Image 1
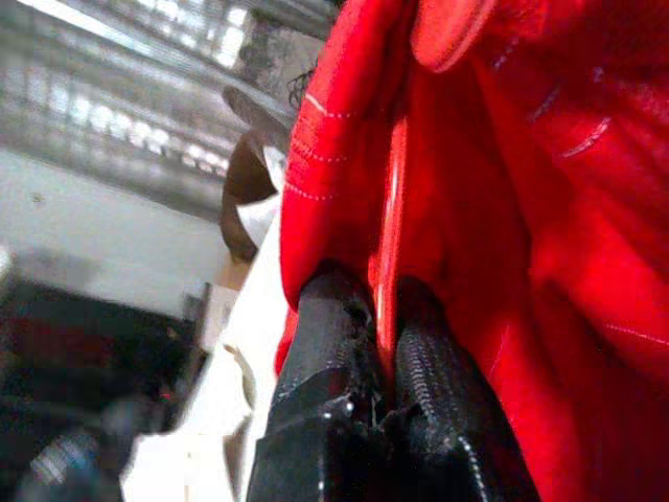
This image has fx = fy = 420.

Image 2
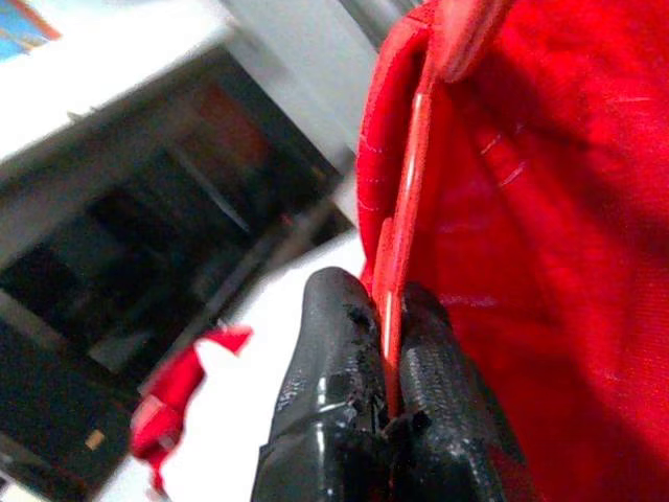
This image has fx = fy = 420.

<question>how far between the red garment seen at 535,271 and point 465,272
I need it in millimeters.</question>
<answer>19 millimeters</answer>
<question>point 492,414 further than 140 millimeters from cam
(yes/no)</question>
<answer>no</answer>
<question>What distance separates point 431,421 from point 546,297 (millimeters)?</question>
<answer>74 millimeters</answer>
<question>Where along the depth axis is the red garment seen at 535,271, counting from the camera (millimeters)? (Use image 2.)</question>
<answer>117 millimeters</answer>
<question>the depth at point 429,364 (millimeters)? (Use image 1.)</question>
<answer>62 millimeters</answer>
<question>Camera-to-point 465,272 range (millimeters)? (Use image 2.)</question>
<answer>118 millimeters</answer>
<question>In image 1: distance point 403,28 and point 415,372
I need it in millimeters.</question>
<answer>52 millimeters</answer>
